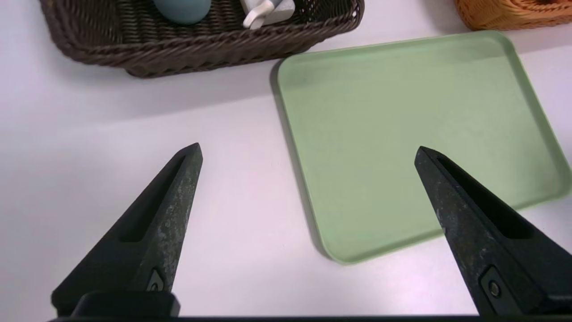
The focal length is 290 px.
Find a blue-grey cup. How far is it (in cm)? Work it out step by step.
Pixel: (179, 16)
Edges: (160, 12), (208, 12)
Apparent size = 208 - 160 = 48 px
Physical size: about 5.5 cm
Depth = focal length * physical size / apparent size = 290 * 5.5 / 48 = 33.2 cm
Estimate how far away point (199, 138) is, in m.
0.342
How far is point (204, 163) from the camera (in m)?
0.336
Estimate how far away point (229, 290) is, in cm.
30.8
